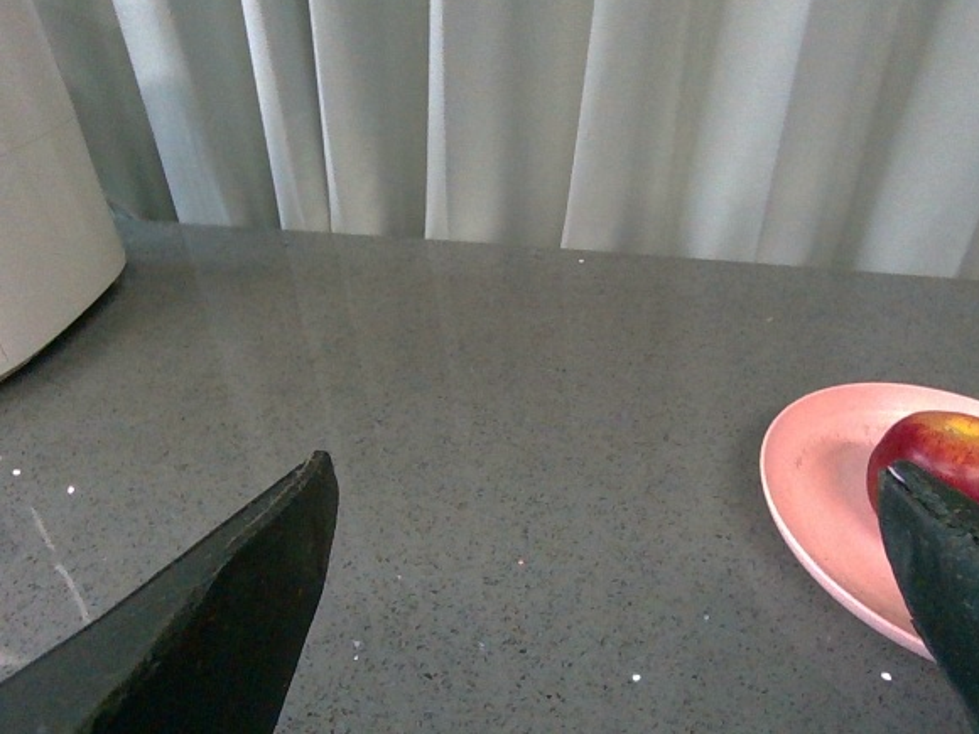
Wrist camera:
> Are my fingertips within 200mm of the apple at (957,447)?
no
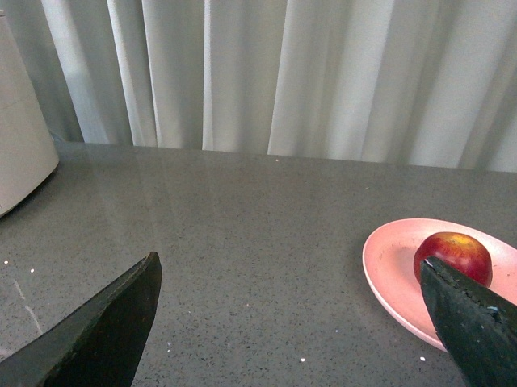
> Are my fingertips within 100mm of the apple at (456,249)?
no
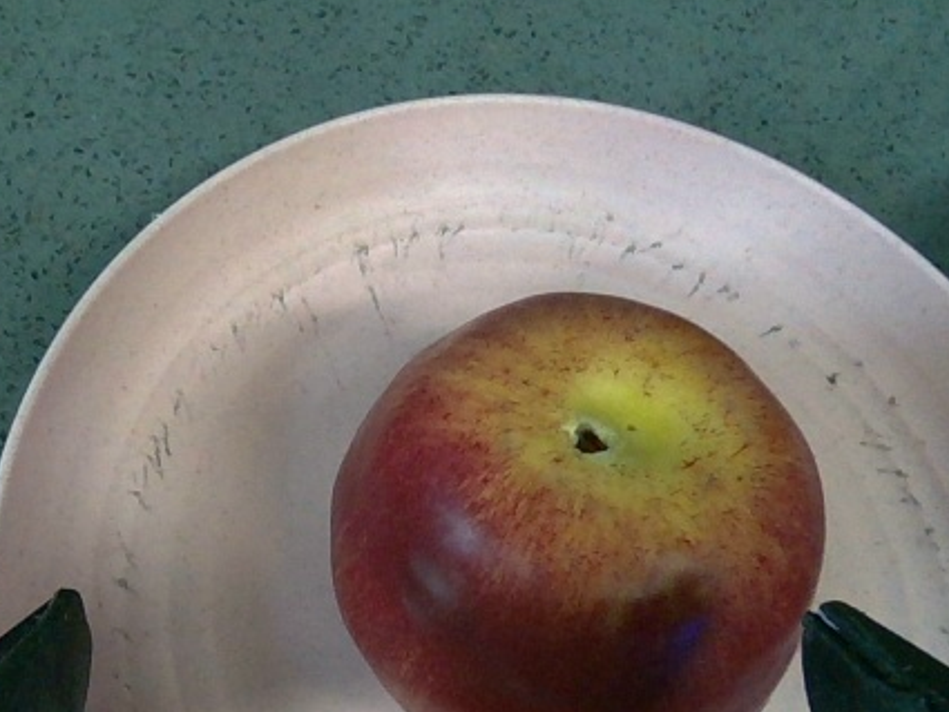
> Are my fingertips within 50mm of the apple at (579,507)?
yes
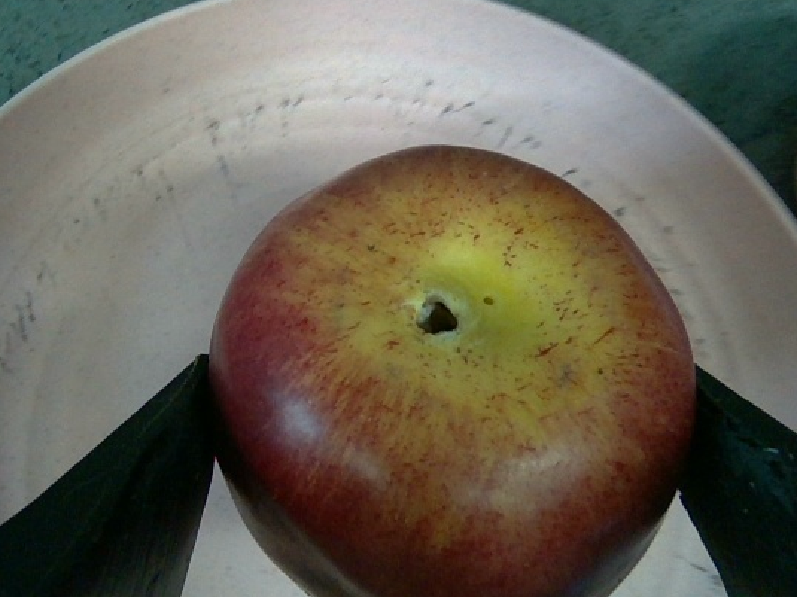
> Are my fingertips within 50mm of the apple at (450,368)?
yes
